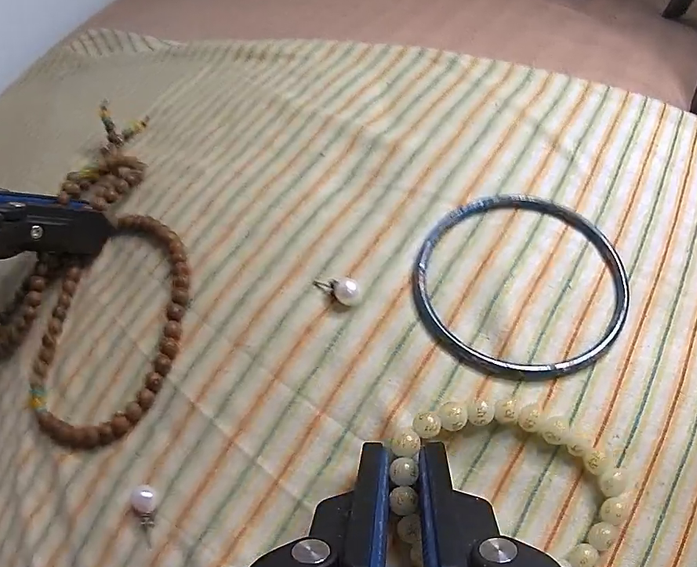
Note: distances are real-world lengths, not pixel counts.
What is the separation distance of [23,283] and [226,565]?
162 millimetres

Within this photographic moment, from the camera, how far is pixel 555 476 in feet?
0.366

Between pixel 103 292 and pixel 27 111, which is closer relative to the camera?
pixel 103 292

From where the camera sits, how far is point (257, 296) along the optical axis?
0.162 m

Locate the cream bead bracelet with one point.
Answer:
[569, 438]

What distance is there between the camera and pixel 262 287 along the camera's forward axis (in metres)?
0.164

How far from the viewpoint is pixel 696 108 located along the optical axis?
0.189 meters

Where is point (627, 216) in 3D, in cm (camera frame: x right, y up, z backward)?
(10.0, 2.7, -15.3)

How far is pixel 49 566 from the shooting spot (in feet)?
0.402

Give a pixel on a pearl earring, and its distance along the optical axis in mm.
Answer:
(344, 292), 151 mm

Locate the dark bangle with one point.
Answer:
[522,285]

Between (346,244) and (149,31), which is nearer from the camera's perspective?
(346,244)

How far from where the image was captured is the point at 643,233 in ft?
0.484

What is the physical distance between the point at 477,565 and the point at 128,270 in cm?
16.8

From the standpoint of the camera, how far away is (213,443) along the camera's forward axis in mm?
136

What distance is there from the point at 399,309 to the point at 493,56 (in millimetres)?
159

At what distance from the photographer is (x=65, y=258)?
191mm

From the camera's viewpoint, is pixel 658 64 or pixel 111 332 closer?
pixel 111 332

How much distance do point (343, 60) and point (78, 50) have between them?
267mm

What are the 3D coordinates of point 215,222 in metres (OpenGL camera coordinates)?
(-0.053, 0.025, -0.186)
